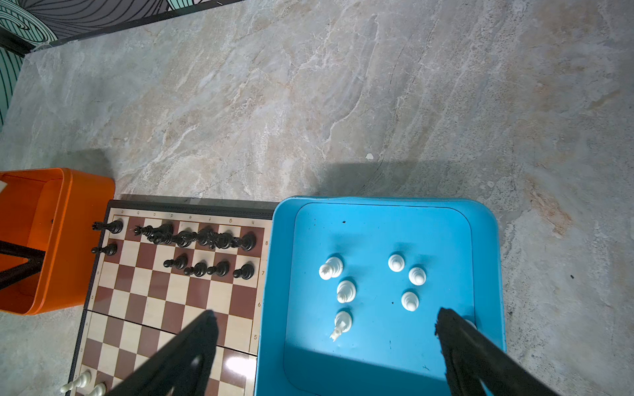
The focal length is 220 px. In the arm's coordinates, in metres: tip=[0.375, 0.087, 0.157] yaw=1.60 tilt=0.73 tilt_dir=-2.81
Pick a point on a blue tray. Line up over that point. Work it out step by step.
Blue tray: pixel (384, 358)
Going straight down, the gripper lands at: (359, 278)
Error right in the picture ≈ 0.020 m
Error up in the picture ≈ -0.069 m
Picture right, in the arm's axes = (cos(yaw), sin(yaw)) = (cos(1.60), sin(1.60)) = (-0.029, 1.000)
Picture up, in the arm's axes = (-sin(yaw), cos(yaw)) = (-1.000, -0.029)
Move = error right × picture right + error up × picture up = 0.020 × (-0.029, 1.000) + (-0.069) × (-1.000, -0.029) = (0.068, 0.022) m
Goal = tip + move = (0.375, 0.087) + (0.068, 0.022) = (0.443, 0.109) m
Length of the move = √(0.068² + 0.022²) = 0.071 m
Lined up before the move (within 0.02 m)? 0.071 ≥ 0.02, so no
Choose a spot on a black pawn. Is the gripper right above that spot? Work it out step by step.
Black pawn: pixel (109, 249)
Going straight down, the gripper lands at: (359, 278)
Error right in the picture ≈ -0.341 m
Error up in the picture ≈ 0.030 m
Picture right, in the arm's axes = (cos(yaw), sin(yaw)) = (cos(1.60), sin(1.60)) = (-0.029, 1.000)
Picture up, in the arm's axes = (-sin(yaw), cos(yaw)) = (-1.000, -0.029)
Move = error right × picture right + error up × picture up = -0.341 × (-0.029, 1.000) + 0.030 × (-1.000, -0.029) = (-0.020, -0.342) m
Goal = tip + move = (0.375, 0.087) + (-0.020, -0.342) = (0.355, -0.255) m
Length of the move = √((-0.020)² + (-0.342)²) = 0.343 m
Lined up (within 0.02 m)? 0.343 ≥ 0.02, so no
